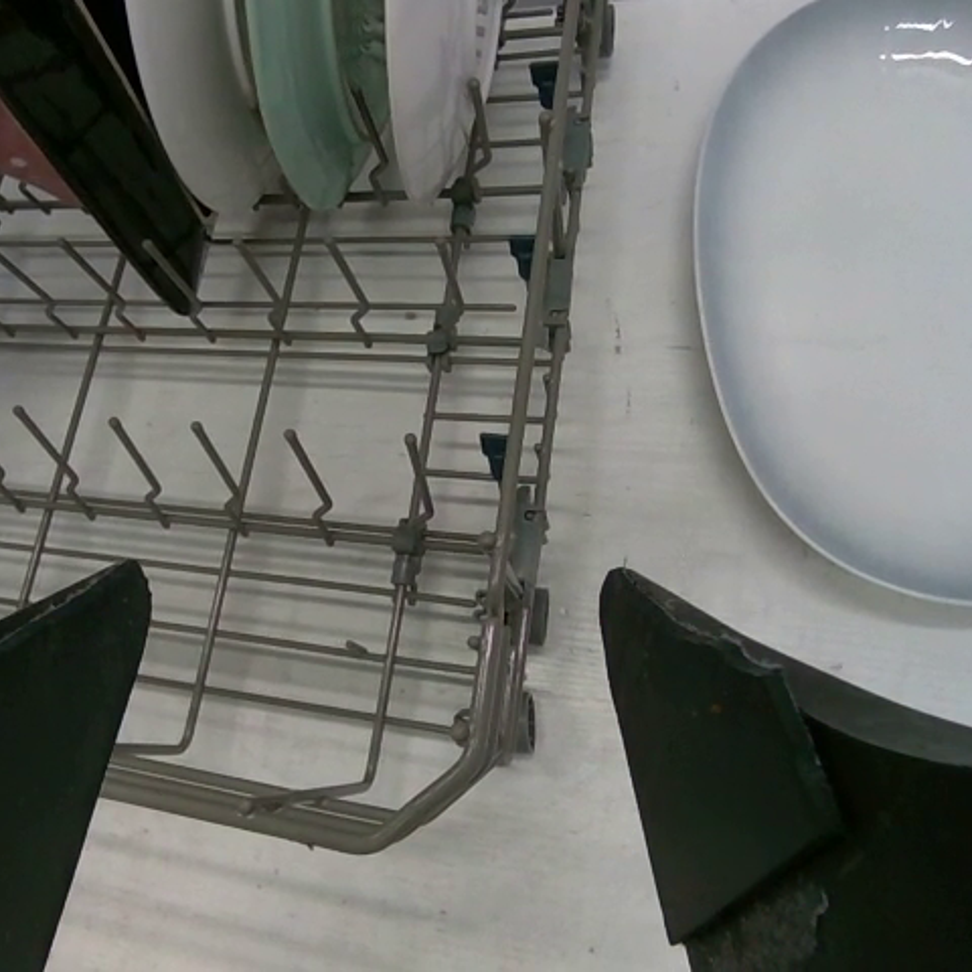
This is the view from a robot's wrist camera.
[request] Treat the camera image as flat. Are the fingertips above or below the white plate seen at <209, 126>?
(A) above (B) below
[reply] (B) below
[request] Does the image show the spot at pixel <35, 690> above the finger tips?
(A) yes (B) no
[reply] (B) no
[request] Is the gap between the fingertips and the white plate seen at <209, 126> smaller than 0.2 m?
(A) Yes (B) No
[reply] (B) No
